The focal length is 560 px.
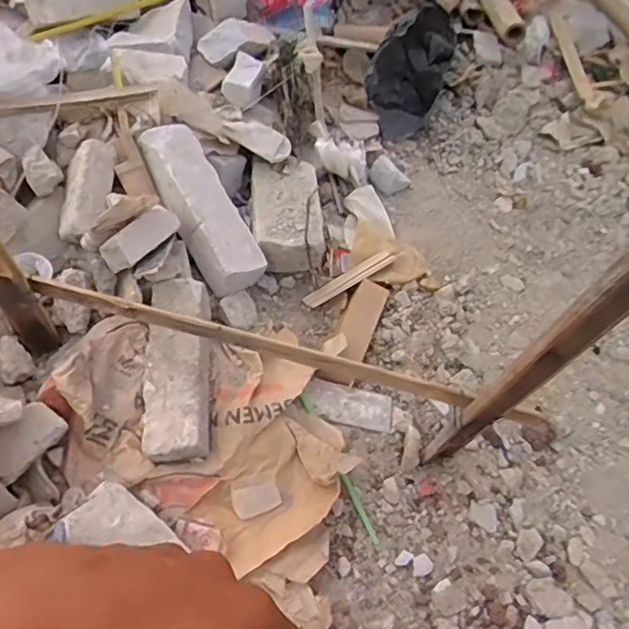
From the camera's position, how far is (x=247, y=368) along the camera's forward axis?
842 mm

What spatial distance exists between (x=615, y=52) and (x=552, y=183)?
0.548m

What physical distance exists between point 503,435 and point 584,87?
99.8 cm

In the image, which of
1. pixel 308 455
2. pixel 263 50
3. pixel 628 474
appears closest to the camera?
pixel 308 455

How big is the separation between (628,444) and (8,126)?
1143 millimetres

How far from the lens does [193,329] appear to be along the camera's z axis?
2.474 feet

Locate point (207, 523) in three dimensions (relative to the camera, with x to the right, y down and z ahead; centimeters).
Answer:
(-14.0, 27.3, 73.4)

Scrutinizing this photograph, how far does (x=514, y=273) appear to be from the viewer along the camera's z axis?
108.8 cm

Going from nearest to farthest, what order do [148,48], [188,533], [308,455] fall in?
[188,533], [308,455], [148,48]

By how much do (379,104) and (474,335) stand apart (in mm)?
577

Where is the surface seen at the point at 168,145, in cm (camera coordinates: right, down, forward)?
(-23.3, -27.0, 89.4)

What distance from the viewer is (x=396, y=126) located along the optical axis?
4.056 feet

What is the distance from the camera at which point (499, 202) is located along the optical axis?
116.5 centimetres

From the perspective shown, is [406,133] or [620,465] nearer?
[620,465]

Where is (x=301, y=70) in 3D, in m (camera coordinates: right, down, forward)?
(-0.026, -0.492, 1.131)

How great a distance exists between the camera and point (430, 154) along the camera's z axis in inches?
48.88

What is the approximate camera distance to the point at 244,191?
1.065 meters

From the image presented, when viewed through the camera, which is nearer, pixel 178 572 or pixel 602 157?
pixel 178 572

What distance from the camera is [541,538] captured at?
2.707 feet

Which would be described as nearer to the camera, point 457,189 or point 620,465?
point 620,465

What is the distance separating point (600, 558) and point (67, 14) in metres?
1.259

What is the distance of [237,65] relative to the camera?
109.2cm

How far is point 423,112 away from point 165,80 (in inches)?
23.86
